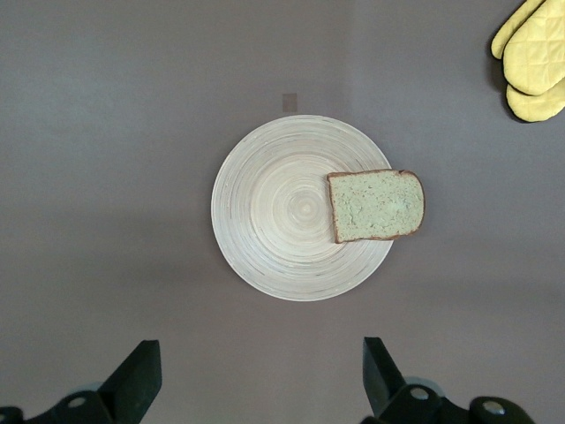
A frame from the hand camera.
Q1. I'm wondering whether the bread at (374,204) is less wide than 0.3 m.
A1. Yep.

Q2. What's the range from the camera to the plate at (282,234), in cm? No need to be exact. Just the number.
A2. 58

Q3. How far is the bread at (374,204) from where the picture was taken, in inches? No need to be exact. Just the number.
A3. 21

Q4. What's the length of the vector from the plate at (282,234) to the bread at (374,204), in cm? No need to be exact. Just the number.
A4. 16

